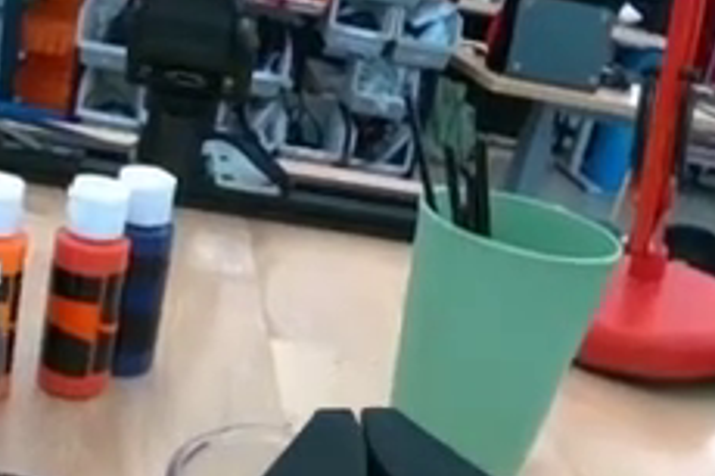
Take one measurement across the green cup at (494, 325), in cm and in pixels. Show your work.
True size ≈ 7.3 cm
Opposite edges: (408, 287), (570, 360)
Size in the image = √((570 − 408)² + (360 − 287)²) = 178 px
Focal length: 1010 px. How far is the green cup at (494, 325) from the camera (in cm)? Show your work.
Depth = focal length × true size ÷ size in the image = 1010 × 7.3 ÷ 178 = 41.4 cm
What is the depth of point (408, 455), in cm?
9.2
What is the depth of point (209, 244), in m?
0.690
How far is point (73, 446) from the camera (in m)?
0.428
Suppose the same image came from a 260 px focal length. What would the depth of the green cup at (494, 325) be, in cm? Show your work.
Depth = focal length × true size ÷ size in the image = 260 × 7.3 ÷ 178 = 10.7 cm
